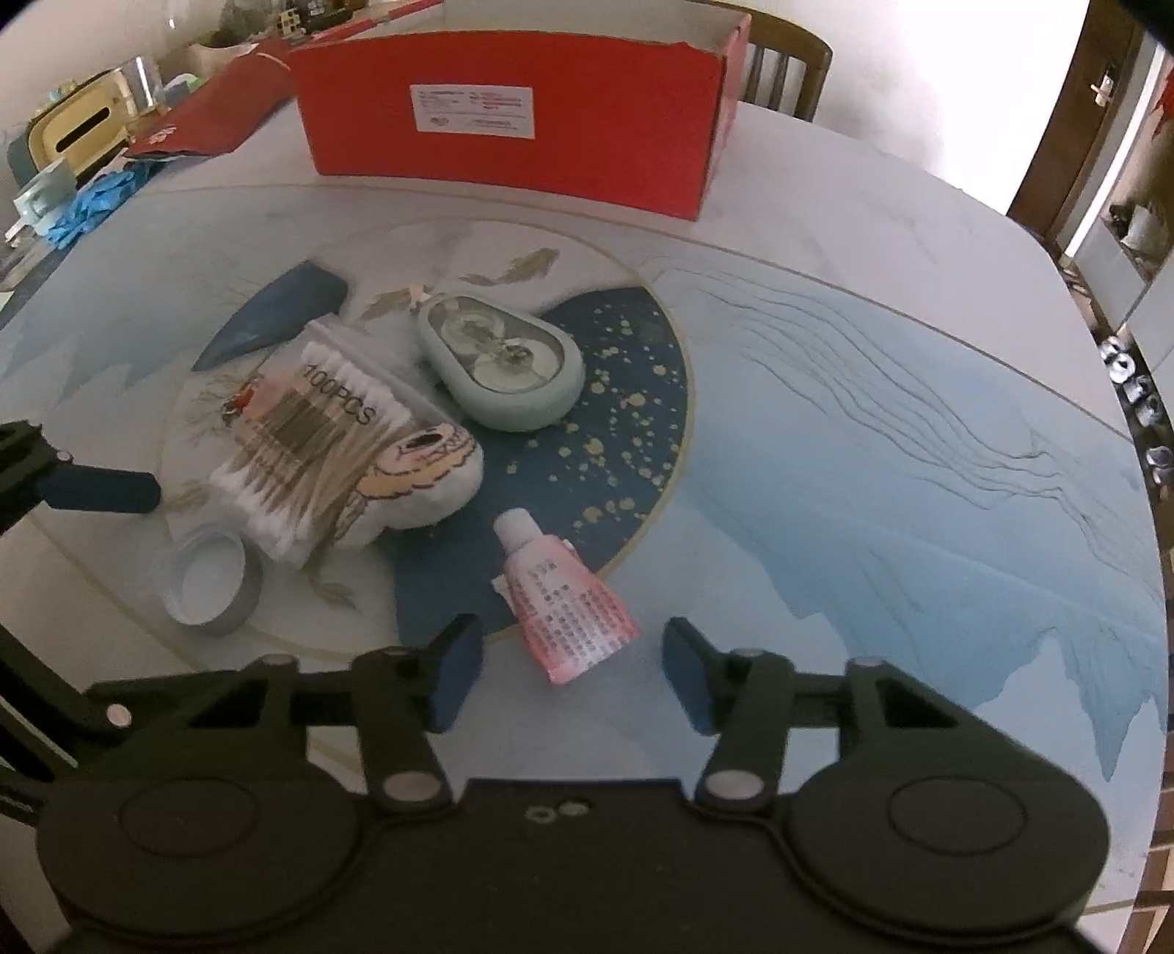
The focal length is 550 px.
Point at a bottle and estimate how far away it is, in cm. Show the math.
Position in the image: (572, 621)
Edge pixels: (515, 613), (584, 565)
Size in pixels = √((584 − 515)² + (613 − 565)²) = 84 px
Actual size ≈ 2.1 cm
Depth = focal length × actual size ÷ size in pixels = 550 × 2.1 ÷ 84 = 13.8 cm
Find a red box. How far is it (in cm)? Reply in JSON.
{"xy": [625, 117], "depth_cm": 23.5}
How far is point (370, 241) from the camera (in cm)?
27.3
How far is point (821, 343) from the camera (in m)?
0.237
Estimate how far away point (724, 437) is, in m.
0.208
